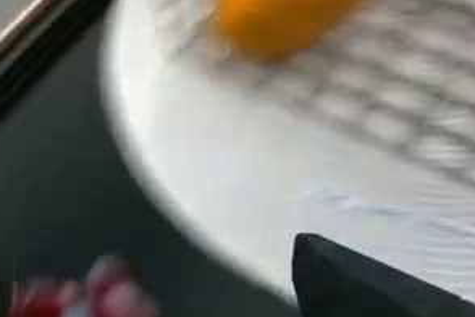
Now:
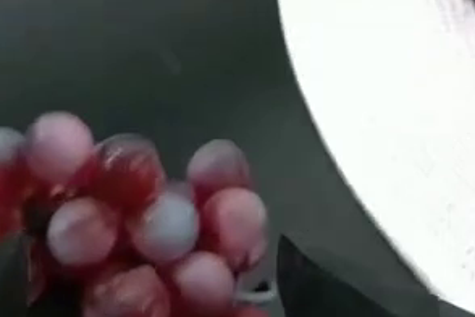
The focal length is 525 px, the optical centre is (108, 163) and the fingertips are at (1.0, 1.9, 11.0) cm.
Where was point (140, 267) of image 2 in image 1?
out of view
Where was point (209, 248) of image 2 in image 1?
out of view
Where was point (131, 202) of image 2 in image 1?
out of view
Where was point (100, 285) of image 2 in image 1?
out of view
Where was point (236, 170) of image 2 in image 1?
[117, 272]
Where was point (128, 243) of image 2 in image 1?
out of view
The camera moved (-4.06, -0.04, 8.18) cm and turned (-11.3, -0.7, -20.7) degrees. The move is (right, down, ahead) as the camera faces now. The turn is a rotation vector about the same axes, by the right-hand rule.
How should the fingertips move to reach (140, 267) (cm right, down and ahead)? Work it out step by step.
In image 1: out of view, so can't triangulate
Depth ≈ 13.3 cm
Right of the camera = (x - centre x) · depth / focal length = (140 - 108) · 13.3 / 525 = 0.8 cm
Down from the camera = (y - centre y) · depth / focal length = (267 - 163) · 13.3 / 525 = 2.6 cm
From the fingertips = (right, down, depth) - fingertips = (0.8, 2.6, 13.3) - (1.0, 1.9, 11.0) = (-0.2, 0.7, 2.3) cm
Is that point where the fingertips would close? no
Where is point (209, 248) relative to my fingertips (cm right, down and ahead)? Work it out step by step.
In image 1: out of view, so can't triangulate
Depth ≈ 14.1 cm
Right of the camera = (x - centre x) · depth / focal length = (209 - 108) · 14.1 / 525 = 2.7 cm
Down from the camera = (y - centre y) · depth / focal length = (248 - 163) · 14.1 / 525 = 2.3 cm
From the fingertips = (right, down, depth) - fingertips = (2.7, 2.3, 14.1) - (1.0, 1.9, 11.0) = (1.7, 0.4, 3.1) cm
Is that point where the fingertips would close? no
